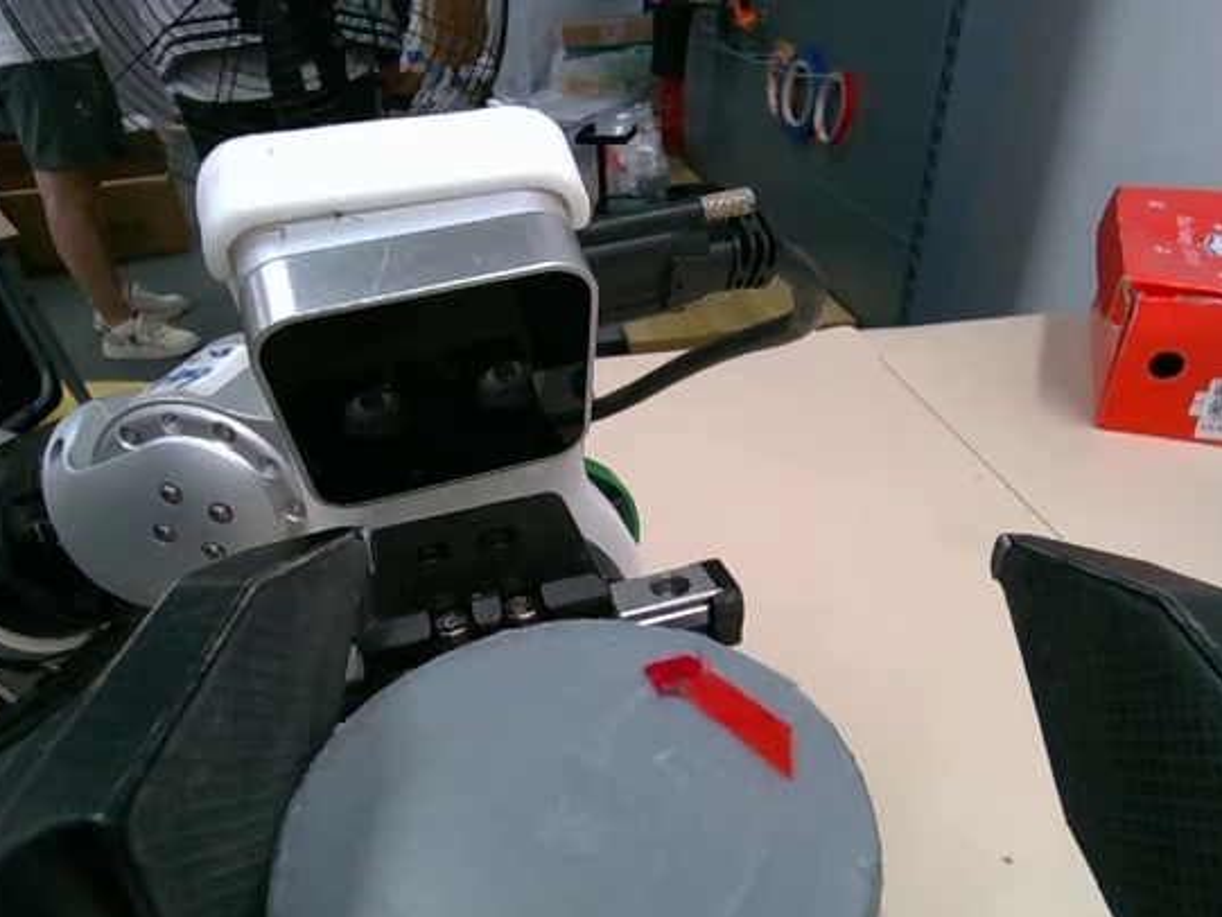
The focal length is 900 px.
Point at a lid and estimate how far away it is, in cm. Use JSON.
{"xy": [579, 872], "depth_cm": 6.8}
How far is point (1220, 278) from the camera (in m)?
0.541
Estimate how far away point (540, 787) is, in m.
0.074
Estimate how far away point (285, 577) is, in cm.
7.4
